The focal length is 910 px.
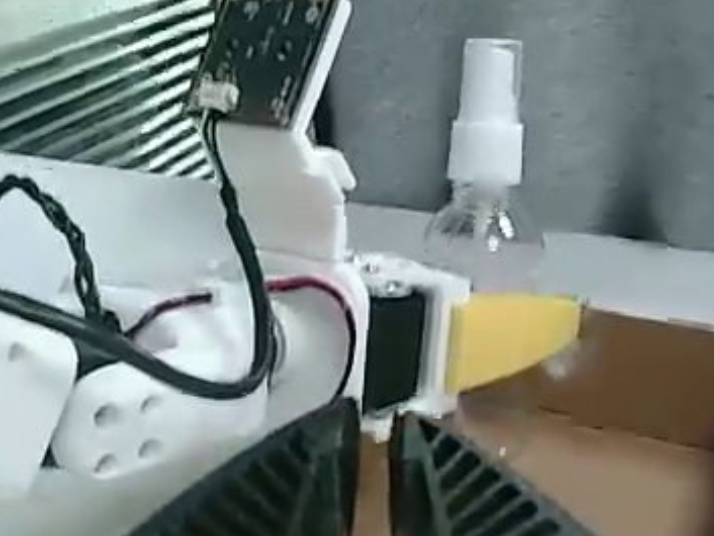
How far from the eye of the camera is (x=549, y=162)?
453mm

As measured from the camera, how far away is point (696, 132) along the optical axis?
0.414 metres

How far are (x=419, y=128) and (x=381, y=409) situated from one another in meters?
0.265

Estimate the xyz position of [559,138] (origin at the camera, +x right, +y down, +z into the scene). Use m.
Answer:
(0.099, -0.064, 0.445)

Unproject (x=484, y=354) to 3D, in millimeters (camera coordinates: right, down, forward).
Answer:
(37, 25, 259)

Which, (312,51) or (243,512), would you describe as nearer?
(243,512)

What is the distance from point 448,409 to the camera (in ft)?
0.851

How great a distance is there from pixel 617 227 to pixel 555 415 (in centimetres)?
15.5

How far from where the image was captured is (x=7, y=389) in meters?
0.169

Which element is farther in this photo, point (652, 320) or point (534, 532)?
point (652, 320)

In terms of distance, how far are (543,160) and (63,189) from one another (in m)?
0.301

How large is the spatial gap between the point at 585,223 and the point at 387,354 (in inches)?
9.84

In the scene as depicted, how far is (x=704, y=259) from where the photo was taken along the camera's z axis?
0.454 metres

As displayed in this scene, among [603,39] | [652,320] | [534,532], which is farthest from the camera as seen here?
[603,39]

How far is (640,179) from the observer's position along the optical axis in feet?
1.432

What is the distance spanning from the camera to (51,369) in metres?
0.174

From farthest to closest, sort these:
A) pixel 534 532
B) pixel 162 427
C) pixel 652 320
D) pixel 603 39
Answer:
1. pixel 603 39
2. pixel 652 320
3. pixel 162 427
4. pixel 534 532

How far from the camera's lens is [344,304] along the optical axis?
0.748ft

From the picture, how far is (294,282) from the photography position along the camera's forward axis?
0.231 meters

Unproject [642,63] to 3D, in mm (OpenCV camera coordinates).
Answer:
(130, -93, 410)

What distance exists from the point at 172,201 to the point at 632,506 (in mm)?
353

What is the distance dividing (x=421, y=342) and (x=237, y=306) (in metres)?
0.053
